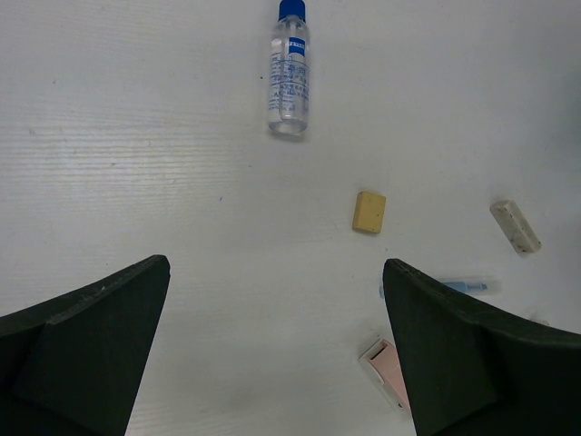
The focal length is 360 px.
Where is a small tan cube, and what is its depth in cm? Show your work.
Position in the image: (370, 210)
Edge pixels: (365, 232), (373, 192)
Size in pixels = √((373 − 365)² + (232 − 192)²) = 41 px
Real size ≈ 3.5 cm
Distance from the camera = focal length × real size ÷ size in pixels = 360 × 3.5 ÷ 41 = 30.7 cm
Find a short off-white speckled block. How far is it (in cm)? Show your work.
Position in the image: (516, 225)
Edge pixels: (499, 201), (531, 253)
Size in pixels = √((531 − 499)² + (253 − 201)²) = 61 px
Real size ≈ 5.7 cm
Distance from the camera = focal length × real size ÷ size in pixels = 360 × 5.7 ÷ 61 = 33.6 cm
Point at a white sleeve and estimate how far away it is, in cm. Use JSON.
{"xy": [385, 362], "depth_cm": 27.0}
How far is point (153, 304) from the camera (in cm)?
13.5
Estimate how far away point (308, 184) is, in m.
0.298
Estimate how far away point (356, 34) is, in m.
0.324
